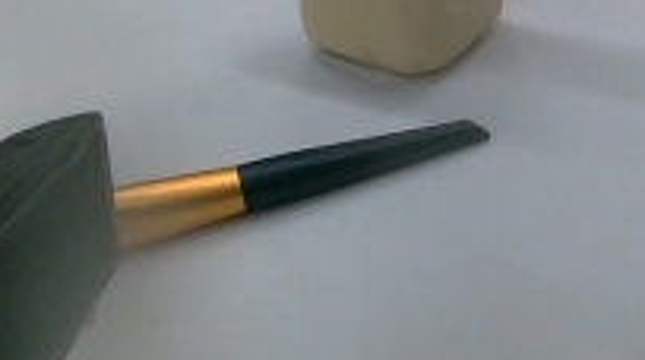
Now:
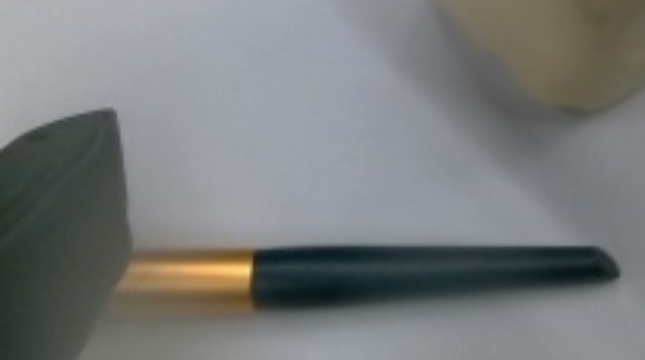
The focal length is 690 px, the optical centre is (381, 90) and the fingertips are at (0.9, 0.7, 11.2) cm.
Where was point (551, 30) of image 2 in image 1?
out of view
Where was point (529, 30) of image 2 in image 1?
[382, 8]
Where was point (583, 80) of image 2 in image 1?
[425, 38]
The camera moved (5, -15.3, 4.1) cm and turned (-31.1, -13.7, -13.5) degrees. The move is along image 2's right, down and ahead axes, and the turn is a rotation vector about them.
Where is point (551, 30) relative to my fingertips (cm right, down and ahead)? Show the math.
In image 1: out of view, so can't triangulate
Depth ≈ 17.3 cm
Right of the camera = (x − centre x) × depth ÷ focal length = (551 − 381) × 17.3 ÷ 690 = 4.3 cm
Down from the camera = (y − centre y) × depth ÷ focal length = (30 − 90) × 17.3 ÷ 690 = -1.5 cm
From the fingertips = (right, down, depth) − fingertips = (4.3, -1.5, 17.3) − (0.9, 0.7, 11.2) = (3.4, -2.2, 6.1) cm
Is that point where the fingertips would close? no
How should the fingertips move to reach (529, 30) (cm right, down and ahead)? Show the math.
In image 1: (382, 8)
Lens distortion: small
With the camera's turn undone = (382, 8) rotated by (31.1, 13.7, 13.5) degrees = (656, -430)
Parallax in y = -430 − 30 = -460 px
Pixels from centre = -430 − 90 = -520 px
Depth = (focal length × move down − pixels from centre × move ahead) ÷ parallax = (690 × (-15.3) − (-520) × 4.1) ÷ (-460) = (-10557 − (-2132)) ÷ (-460) = -8425 ÷ (-460) = 18.3 cm
Right of the camera = (x − centre x) × depth ÷ focal length = (529 − 381) × 18.3 ÷ 690 = 3.9 cm
Down from the camera = (y − centre y) × depth ÷ focal length = (30 − 90) × 18.3 ÷ 690 = -1.6 cm
From the fingertips = (right, down, depth) − fingertips = (3.9, -1.6, 18.3) − (0.9, 0.7, 11.2) = (3.0, -2.3, 7.1) cm
Is that point where the fingertips would close? no
